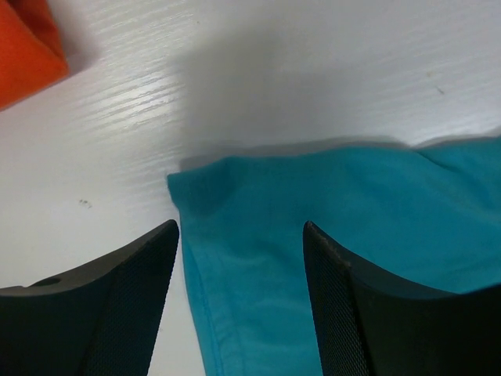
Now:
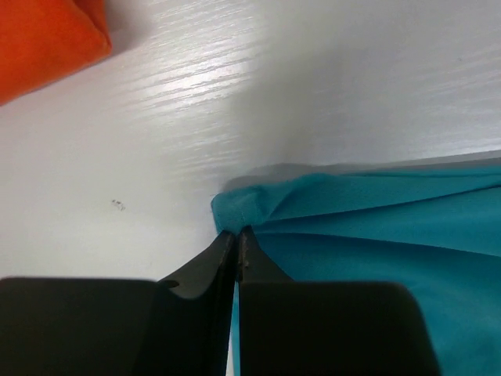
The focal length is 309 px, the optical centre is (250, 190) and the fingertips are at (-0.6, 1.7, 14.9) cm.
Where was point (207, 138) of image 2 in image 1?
[156, 137]
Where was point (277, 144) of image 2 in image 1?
[213, 135]
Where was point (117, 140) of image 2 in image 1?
[79, 146]
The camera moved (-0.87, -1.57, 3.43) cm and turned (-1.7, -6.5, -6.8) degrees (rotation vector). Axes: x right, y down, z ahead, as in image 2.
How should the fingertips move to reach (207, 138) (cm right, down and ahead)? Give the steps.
Match in image 1: (156, 137)
Lens distortion: small
Without the rotation = (156, 137) rotated by (1.7, 6.5, 6.8) degrees = (200, 121)
Parallax in y = 121 - 138 = -17 px
Pixels from centre = 121 - 190 = -69 px
Depth = (focal length * move down - pixels from centre * move ahead) / parallax = (309 * (-1.57) - (-69) * 3.43) / (-17) = (-485.13 - (-236.67)) / (-17) = -248.46 / (-17) = 14.6 cm
Right of the camera = (x - centre x) * depth / focal length = (207 - 250) * 14.6 / 309 = -2.0 cm
Down from the camera = (y - centre y) * depth / focal length = (138 - 190) * 14.6 / 309 = -2.5 cm
From the fingertips = (right, down, depth) - fingertips = (-2.0, -2.5, 14.6) - (-0.6, 1.7, 14.9) = (-1.4, -4.2, -0.3) cm
Between the fingers? no
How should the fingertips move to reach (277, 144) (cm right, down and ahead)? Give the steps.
Match in image 1: (213, 135)
Lens distortion: small
Without the rotation = (213, 135) rotated by (1.7, 6.5, 6.8) degrees = (255, 124)
Parallax in x = 255 - 277 = -22 px
Pixels from centre = 255 - 250 = 5 px
Depth = (focal length * move right - pixels from centre * move ahead) / parallax = (309 * (-0.87) - 5 * 3.43) / (-22) = (-268.83 - 17.15) / (-22) = -285.98 / (-22) = 13.0 cm
Right of the camera = (x - centre x) * depth / focal length = (277 - 250) * 13.0 / 309 = 1.1 cm
Down from the camera = (y - centre y) * depth / focal length = (144 - 190) * 13.0 / 309 = -1.9 cm
From the fingertips = (right, down, depth) - fingertips = (1.1, -1.9, 13.0) - (-0.6, 1.7, 14.9) = (1.7, -3.6, -1.9) cm
Between the fingers? no
